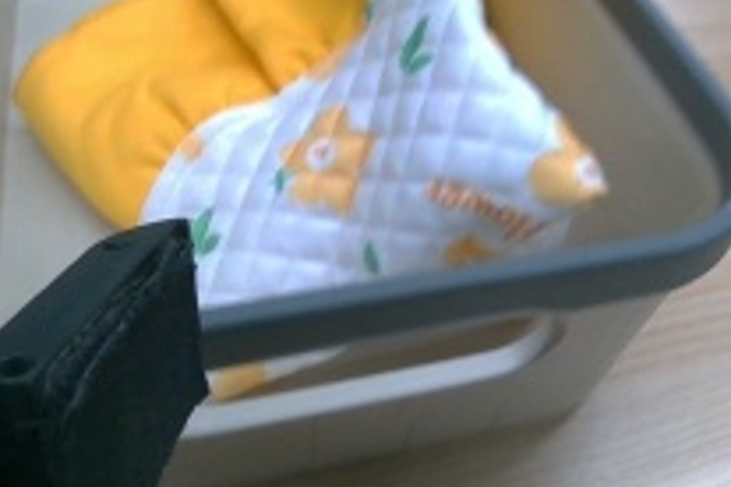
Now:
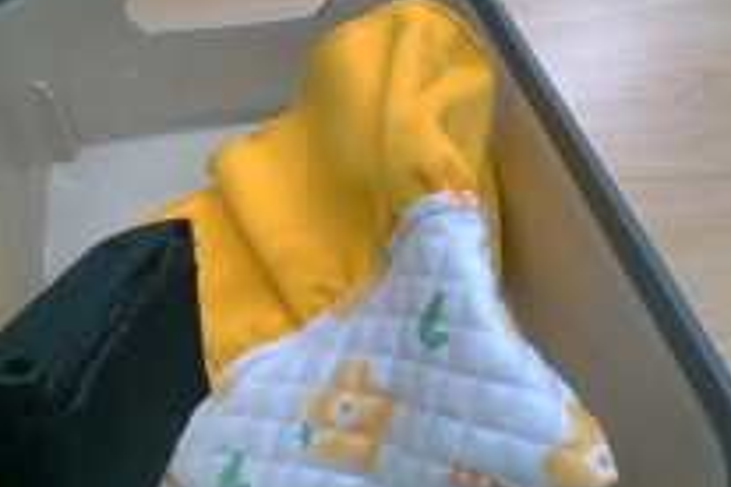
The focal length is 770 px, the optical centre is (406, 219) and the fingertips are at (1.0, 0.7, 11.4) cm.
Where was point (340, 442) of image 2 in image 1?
[316, 186]
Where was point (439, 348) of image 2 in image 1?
[421, 70]
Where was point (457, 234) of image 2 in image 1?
out of view
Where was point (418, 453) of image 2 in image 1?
[397, 177]
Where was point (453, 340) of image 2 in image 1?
[436, 59]
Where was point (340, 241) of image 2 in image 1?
[322, 12]
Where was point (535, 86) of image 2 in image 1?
out of view
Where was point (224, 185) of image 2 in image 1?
out of view
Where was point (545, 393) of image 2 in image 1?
[531, 104]
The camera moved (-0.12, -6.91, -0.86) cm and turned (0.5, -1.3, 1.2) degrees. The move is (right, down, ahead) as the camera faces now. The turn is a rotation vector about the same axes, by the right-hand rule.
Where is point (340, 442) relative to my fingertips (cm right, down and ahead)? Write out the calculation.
Match in image 1: (316, 186)
Lens distortion: small
With the camera's turn undone = (316, 186) rotated by (-0.5, 1.3, -1.2) degrees = (333, 195)
Shift in y = 195 - 442 = -247 px
Pixels from centre = 195 - 219 = -24 px
Depth = (focal length · move down - pixels from centre · move ahead) / shift = (770 · (-6.91) - (-24) · (-0.86)) / (-247) = (-5320.7 - 20.64) / (-247) = -5341.34 / (-247) = 21.6 cm
Right of the camera = (x - centre x) · depth / focal length = (340 - 406) · 21.6 / 770 = -1.9 cm
Down from the camera = (y - centre y) · depth / focal length = (442 - 219) · 21.6 / 770 = 6.3 cm
From the fingertips = (right, down, depth) - fingertips = (-1.9, 6.3, 21.6) - (1.0, 0.7, 11.4) = (-2.9, 5.6, 10.2) cm
If I closed now, would that point be between the fingertips? no
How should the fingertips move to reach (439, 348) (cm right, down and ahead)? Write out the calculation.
Match in image 1: (421, 70)
Lens distortion: small
With the camera's turn undone = (421, 70) rotated by (-0.5, 1.3, -1.2) degrees = (435, 76)
Shift in y = 76 - 348 = -272 px
Pixels from centre = 76 - 219 = -143 px
Depth = (focal length · move down - pixels from centre · move ahead) / shift = (770 · (-6.91) - (-143) · (-0.86)) / (-272) = (-5320.7 - 122.98) / (-272) = -5443.68 / (-272) = 20.0 cm
Right of the camera = (x - centre x) · depth / focal length = (439 - 406) · 20.0 / 770 = 0.9 cm
Down from the camera = (y - centre y) · depth / focal length = (348 - 219) · 20.0 / 770 = 3.4 cm
From the fingertips = (right, down, depth) - fingertips = (0.9, 3.4, 20.0) - (1.0, 0.7, 11.4) = (-0.1, 2.7, 8.6) cm
If I closed now, would that point be between the fingertips? no
